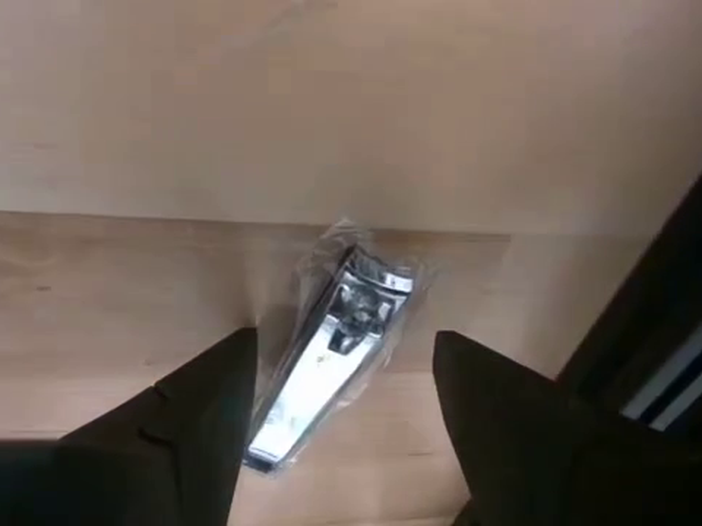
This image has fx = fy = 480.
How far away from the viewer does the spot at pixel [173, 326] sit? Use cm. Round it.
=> 10 centimetres
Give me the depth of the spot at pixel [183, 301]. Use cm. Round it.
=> 10 centimetres
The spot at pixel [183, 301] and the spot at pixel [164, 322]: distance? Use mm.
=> 8 millimetres
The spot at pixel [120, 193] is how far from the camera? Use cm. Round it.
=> 8 centimetres
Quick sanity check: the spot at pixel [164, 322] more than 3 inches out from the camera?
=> Yes
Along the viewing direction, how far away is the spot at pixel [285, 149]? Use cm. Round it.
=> 8 centimetres
